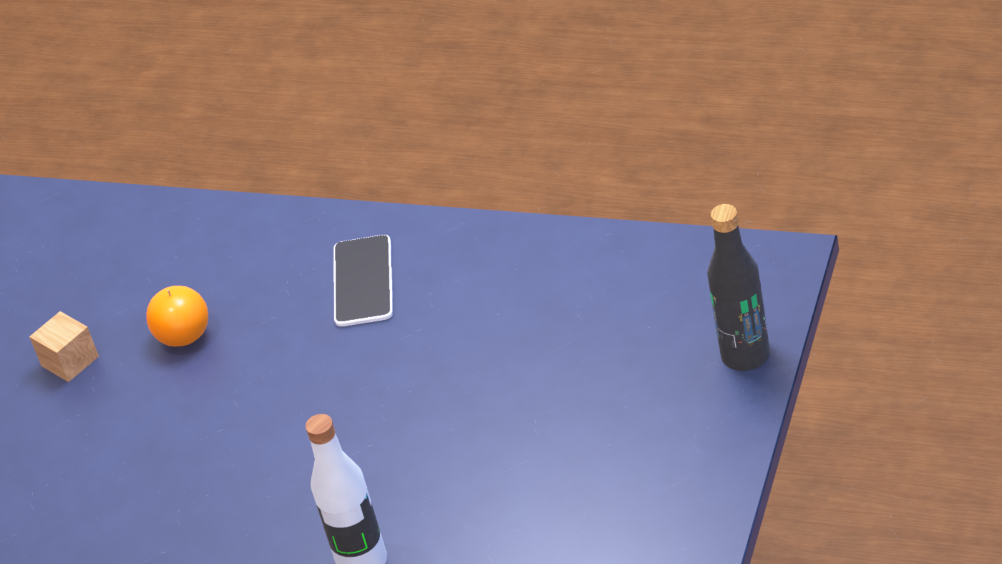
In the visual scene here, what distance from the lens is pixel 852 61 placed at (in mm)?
4700

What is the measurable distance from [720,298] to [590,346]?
0.217 metres

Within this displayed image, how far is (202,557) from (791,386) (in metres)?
0.723

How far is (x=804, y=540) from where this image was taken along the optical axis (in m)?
3.944

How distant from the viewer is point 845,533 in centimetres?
393.9

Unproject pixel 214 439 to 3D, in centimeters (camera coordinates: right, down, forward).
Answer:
(-35.1, 19.2, 331.6)

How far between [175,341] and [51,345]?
15.6cm

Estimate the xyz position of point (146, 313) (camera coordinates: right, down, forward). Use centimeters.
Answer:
(-44.9, 3.9, 342.7)

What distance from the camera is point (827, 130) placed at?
4.581m

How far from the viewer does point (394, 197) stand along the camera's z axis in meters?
4.647

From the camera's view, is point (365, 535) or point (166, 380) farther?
point (166, 380)

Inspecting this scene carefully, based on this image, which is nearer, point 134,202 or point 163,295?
point 163,295

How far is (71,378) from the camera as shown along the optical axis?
343.5cm

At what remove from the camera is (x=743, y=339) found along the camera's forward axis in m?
3.210

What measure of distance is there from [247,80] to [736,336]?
1945 mm

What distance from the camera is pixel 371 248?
3507mm

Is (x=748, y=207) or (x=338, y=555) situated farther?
(x=748, y=207)

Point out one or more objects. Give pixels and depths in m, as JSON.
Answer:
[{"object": "cube", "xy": [64, 346], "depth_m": 3.403}]
